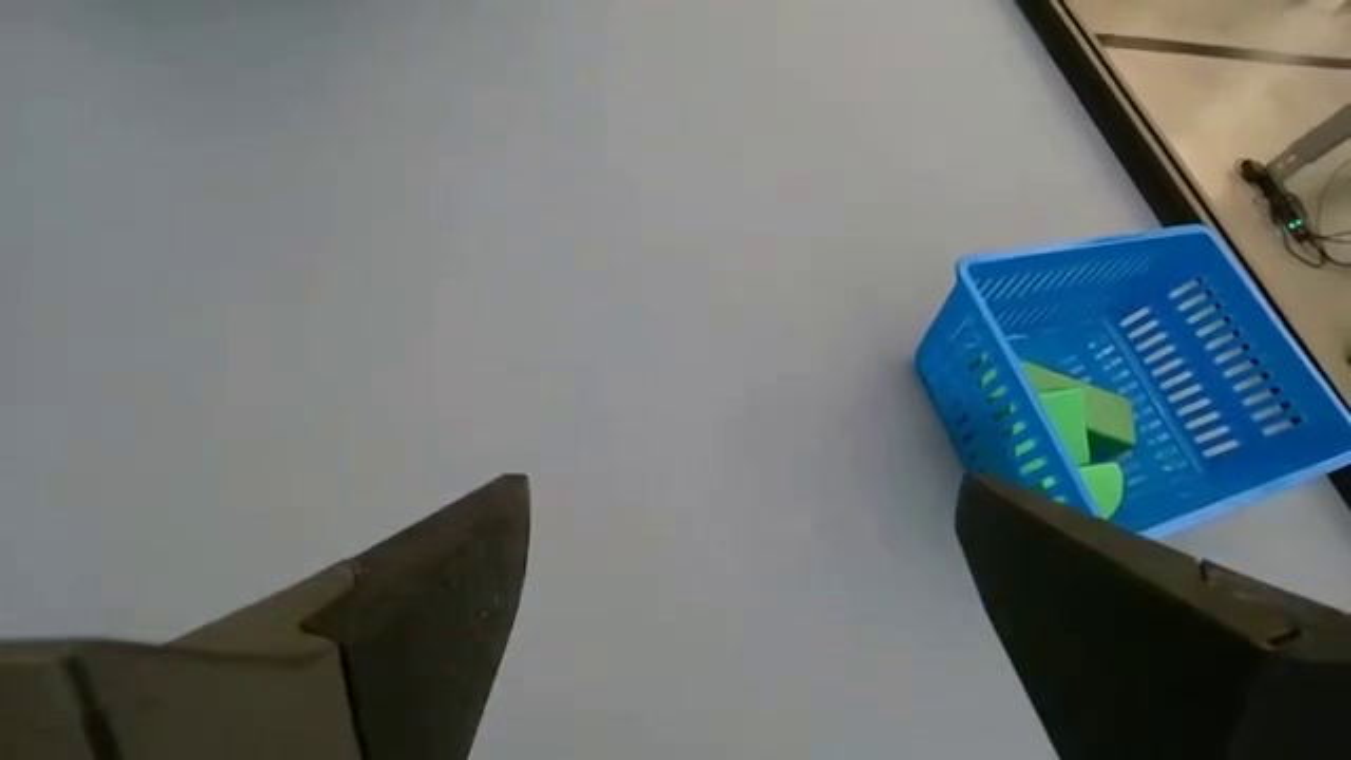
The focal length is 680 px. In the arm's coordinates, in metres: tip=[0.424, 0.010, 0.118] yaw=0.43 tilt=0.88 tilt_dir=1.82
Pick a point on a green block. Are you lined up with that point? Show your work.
Green block: at (1105, 478)
Where the gripper would land, going straight down: (631, 622)
Error right in the picture ≈ 0.171 m
Error up in the picture ≈ 0.053 m
Picture right, in the arm's axes = (cos(yaw), sin(yaw)) = (cos(0.43), sin(0.43)) = (0.909, 0.417)
Picture up, in the arm's axes = (-sin(yaw), cos(yaw)) = (-0.417, 0.909)
Move = error right × picture right + error up × picture up = 0.171 × (0.909, 0.417) + 0.053 × (-0.417, 0.909) = (0.133, 0.119) m
Target = tip + move = (0.424, 0.010) + (0.133, 0.119) = (0.557, 0.129) m
Length of the move = √(0.133² + 0.119²) = 0.178 m
Lined up (within 0.02 m)? 0.178 ≥ 0.02, so no
